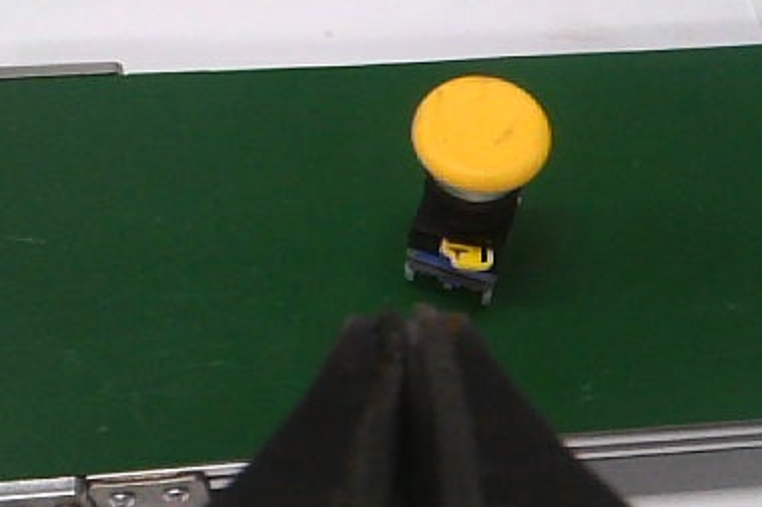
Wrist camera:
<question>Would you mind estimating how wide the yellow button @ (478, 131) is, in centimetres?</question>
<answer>3.8 centimetres.</answer>
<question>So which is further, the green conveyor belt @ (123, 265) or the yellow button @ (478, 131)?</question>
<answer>The green conveyor belt.</answer>
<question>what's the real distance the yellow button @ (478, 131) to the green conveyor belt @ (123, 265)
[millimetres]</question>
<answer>131 millimetres.</answer>
